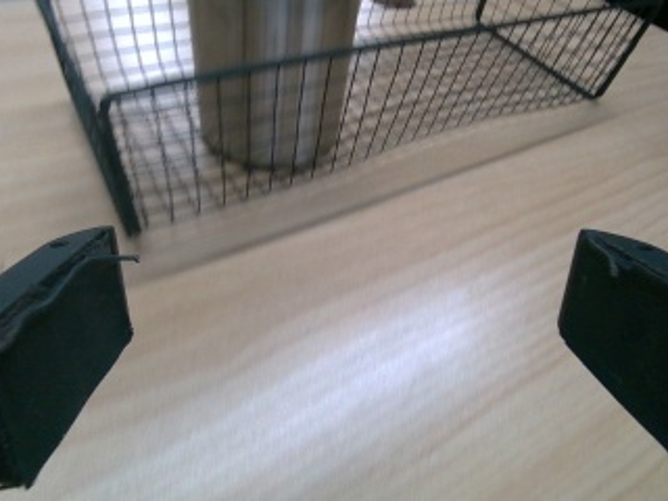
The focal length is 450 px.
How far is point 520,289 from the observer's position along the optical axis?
0.224 m

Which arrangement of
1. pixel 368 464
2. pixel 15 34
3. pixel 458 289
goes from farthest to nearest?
pixel 15 34
pixel 458 289
pixel 368 464

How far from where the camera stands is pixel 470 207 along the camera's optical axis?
0.258 meters

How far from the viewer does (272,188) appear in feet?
0.817

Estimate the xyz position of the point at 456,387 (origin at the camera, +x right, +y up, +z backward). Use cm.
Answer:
(5.0, -5.6, -18.8)

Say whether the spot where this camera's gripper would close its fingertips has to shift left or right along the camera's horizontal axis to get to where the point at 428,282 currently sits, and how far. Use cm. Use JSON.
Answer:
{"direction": "right", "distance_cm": 4.0}

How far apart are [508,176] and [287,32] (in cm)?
15.7

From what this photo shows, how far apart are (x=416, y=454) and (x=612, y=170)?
23.1cm

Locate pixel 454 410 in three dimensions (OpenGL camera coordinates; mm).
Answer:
(47, -63, -181)

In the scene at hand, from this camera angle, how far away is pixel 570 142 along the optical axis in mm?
309

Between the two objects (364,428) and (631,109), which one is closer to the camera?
(364,428)

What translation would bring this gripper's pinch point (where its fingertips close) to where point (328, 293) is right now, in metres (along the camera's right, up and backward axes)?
(-0.008, -0.018, -0.098)

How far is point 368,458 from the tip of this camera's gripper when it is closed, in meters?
0.092

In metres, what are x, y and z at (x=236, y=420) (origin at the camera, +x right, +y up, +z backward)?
(-0.037, -0.064, -0.169)

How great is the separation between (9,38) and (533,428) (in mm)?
413

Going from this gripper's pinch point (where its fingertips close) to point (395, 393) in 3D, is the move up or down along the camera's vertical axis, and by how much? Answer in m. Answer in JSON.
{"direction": "down", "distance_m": 0.055}

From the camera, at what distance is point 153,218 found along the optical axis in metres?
0.226

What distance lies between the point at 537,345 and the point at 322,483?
112 millimetres

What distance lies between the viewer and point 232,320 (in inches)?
7.71

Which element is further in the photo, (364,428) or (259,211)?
(259,211)

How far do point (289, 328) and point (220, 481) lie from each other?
0.213 ft

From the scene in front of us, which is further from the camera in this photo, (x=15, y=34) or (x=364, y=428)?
(x=15, y=34)

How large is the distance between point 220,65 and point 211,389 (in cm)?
15.1

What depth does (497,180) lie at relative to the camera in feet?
0.903

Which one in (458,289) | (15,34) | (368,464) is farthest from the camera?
(15,34)

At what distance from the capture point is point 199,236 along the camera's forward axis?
0.222 metres

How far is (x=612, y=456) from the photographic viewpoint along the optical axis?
178 mm
